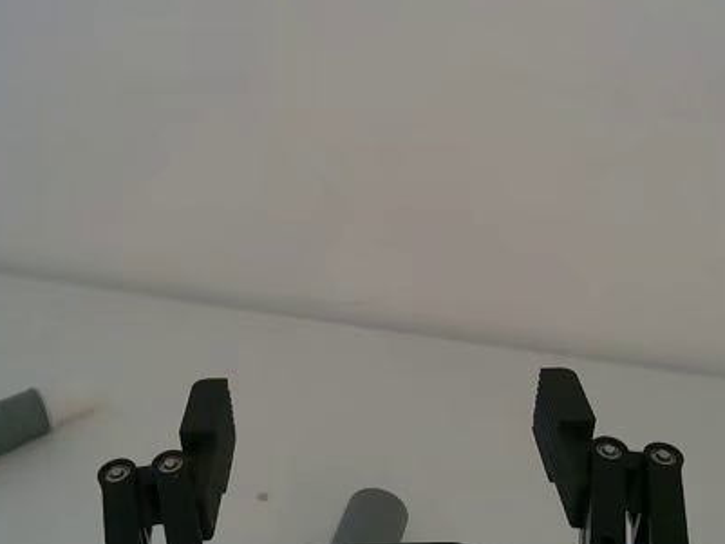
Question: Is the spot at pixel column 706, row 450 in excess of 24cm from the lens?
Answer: yes

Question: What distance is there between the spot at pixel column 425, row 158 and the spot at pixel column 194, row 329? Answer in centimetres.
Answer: ~19cm

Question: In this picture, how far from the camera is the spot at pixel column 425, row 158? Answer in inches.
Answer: ~17in

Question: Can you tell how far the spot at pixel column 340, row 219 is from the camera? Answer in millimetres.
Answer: ~464mm

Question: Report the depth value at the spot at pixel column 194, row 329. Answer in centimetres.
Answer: ~47cm

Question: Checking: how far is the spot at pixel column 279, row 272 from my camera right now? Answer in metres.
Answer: ~0.50m

